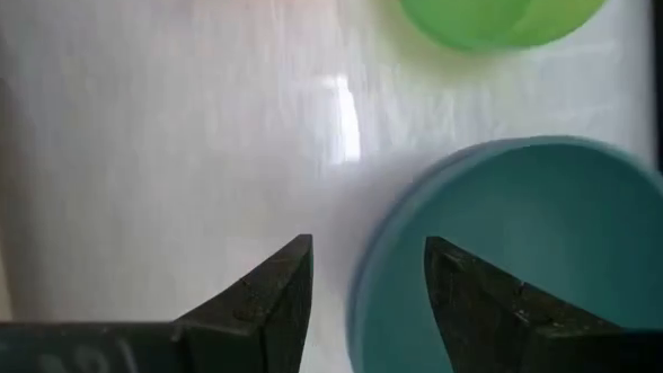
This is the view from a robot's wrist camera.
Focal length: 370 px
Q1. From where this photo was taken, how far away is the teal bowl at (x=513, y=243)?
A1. Roughly 22.6 centimeters.

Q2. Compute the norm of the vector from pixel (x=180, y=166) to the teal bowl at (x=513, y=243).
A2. I'd say 20.9 centimeters.

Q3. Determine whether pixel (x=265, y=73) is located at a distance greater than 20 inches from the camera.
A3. Nope.

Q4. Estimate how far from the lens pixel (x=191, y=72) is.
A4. 21.1 centimeters from the camera.

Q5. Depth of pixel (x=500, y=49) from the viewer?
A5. It's roughly 19.6 centimeters from the lens.

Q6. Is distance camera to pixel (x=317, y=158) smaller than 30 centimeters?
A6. Yep.

